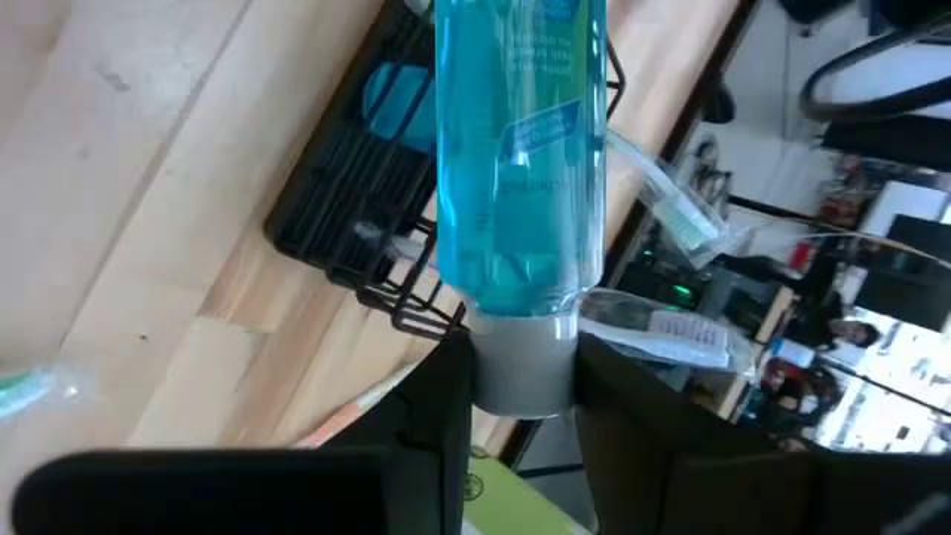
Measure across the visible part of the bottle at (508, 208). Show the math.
True size ~ 3.2 cm
Endpoints: (439, 208), (604, 208)
Apparent size = 604 - 439 = 165 px
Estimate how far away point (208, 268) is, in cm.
22.1
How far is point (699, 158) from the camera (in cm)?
335.0
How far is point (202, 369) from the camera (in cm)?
23.8
